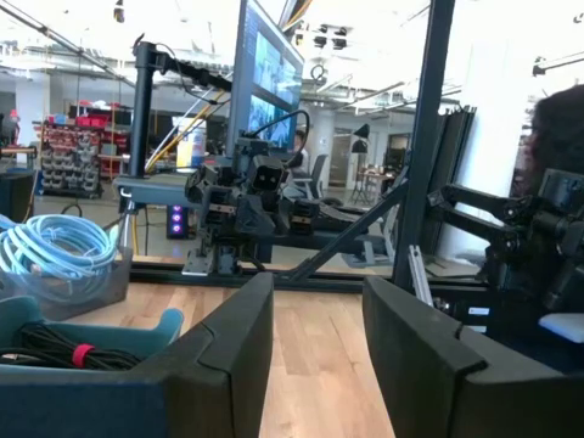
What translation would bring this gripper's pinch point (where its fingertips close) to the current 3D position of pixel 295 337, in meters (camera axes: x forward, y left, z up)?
(0.399, 0.004, -0.133)

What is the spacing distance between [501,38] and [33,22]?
4750 mm

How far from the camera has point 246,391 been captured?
0.228 ft

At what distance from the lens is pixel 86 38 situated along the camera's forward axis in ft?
14.327

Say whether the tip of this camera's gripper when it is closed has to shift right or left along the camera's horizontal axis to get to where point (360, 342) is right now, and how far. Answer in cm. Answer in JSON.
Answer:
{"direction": "right", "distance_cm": 8.2}

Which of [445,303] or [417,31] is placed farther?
[417,31]

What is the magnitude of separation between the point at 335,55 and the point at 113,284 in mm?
4176

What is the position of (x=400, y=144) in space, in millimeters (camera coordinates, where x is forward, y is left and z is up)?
(4278, -1170, 805)

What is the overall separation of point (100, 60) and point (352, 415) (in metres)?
5.047

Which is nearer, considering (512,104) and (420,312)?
(420,312)

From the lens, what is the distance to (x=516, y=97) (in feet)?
10.810

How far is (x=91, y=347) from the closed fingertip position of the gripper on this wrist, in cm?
40.1

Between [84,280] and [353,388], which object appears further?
[84,280]

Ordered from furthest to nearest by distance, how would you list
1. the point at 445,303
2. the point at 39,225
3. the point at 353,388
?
the point at 445,303 > the point at 39,225 > the point at 353,388

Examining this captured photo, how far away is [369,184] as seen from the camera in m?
4.354

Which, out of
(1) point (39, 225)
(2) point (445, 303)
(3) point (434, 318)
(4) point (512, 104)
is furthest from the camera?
(4) point (512, 104)

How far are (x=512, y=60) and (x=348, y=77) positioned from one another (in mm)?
1622

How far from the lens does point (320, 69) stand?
430.5 centimetres

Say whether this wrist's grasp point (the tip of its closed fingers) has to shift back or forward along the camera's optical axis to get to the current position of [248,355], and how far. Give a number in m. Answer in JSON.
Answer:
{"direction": "back", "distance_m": 0.039}

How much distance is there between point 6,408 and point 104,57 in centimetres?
521.2

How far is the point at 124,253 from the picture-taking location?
2.087 ft

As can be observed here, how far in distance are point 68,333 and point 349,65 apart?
4.329m

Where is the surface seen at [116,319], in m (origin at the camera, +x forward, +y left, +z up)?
(0.512, 0.232, -0.132)

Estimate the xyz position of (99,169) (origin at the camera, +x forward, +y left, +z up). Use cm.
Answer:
(434.1, 215.3, 55.0)

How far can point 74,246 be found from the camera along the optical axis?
60.5 cm

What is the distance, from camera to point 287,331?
0.524 m

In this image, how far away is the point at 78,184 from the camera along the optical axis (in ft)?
14.091
